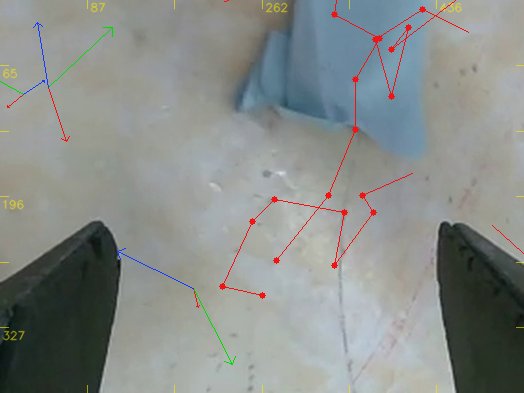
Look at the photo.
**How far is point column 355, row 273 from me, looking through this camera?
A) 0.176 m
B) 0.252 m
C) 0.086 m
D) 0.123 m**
B

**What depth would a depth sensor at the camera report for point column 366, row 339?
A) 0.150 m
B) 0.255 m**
B

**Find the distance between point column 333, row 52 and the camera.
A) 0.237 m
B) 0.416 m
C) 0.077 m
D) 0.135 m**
A

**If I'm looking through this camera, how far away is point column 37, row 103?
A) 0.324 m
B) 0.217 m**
B

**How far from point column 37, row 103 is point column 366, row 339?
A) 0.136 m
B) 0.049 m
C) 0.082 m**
A

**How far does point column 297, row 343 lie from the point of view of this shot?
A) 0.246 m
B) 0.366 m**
A

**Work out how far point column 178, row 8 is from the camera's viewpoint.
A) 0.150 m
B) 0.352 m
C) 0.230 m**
C

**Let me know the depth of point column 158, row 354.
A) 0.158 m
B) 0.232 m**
B

